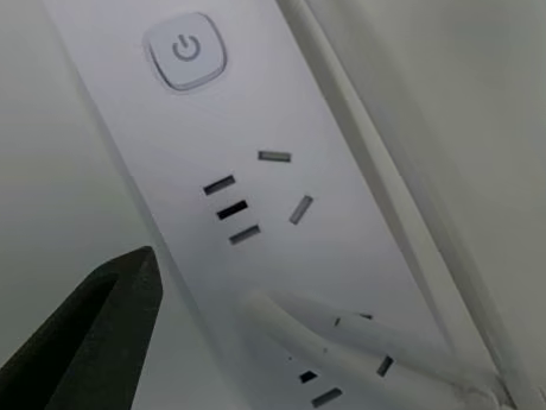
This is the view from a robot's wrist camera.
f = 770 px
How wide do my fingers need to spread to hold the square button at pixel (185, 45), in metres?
0.016 m
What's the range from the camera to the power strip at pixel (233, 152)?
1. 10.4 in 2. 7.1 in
2
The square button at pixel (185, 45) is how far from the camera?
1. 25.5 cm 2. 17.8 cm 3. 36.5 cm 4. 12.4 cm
2
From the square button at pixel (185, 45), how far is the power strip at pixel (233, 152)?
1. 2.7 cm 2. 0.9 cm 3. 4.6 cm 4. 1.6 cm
1
